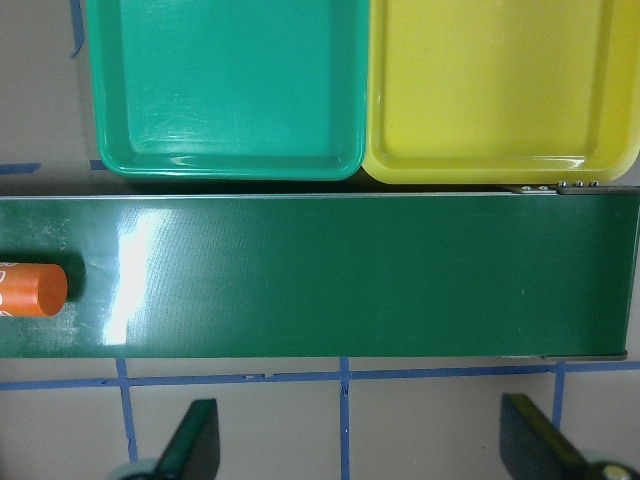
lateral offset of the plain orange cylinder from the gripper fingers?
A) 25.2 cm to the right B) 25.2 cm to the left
B
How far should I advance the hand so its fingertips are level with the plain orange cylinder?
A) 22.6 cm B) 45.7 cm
A
